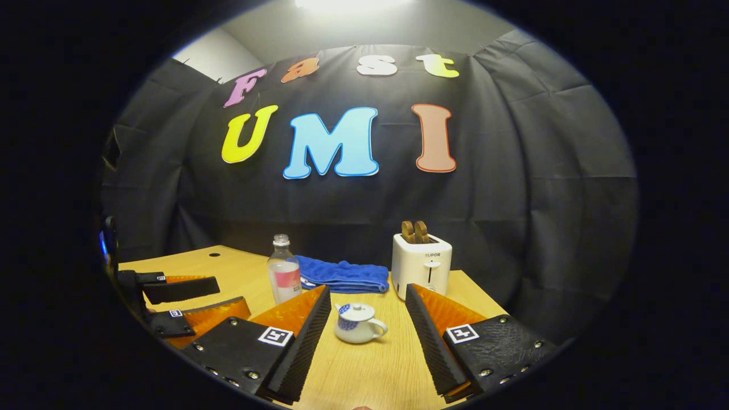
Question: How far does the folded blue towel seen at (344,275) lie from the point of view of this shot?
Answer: Depth: 50.0 centimeters.

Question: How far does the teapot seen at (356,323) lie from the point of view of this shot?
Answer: Depth: 22.6 centimeters.

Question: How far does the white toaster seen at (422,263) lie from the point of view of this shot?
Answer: Depth: 36.7 centimeters.

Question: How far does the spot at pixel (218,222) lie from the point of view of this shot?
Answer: Depth: 65.2 centimeters.

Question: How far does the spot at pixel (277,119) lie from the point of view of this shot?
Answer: Depth: 62.8 centimeters.

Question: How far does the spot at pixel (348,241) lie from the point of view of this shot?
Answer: Depth: 61.9 centimeters.

